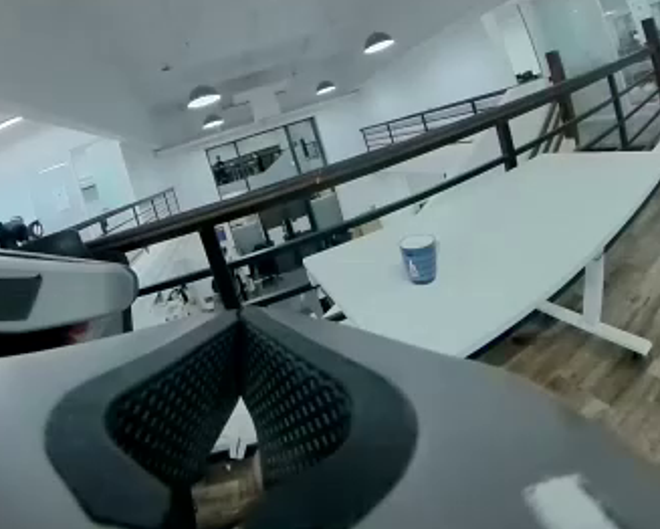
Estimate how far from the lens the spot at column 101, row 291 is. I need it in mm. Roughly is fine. 129mm
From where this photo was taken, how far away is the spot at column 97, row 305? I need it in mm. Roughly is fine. 128mm
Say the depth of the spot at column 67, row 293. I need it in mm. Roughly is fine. 115mm
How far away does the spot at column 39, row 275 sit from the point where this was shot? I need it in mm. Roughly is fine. 103mm
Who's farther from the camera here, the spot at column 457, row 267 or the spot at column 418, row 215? The spot at column 418, row 215
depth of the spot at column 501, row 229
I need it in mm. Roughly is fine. 837mm
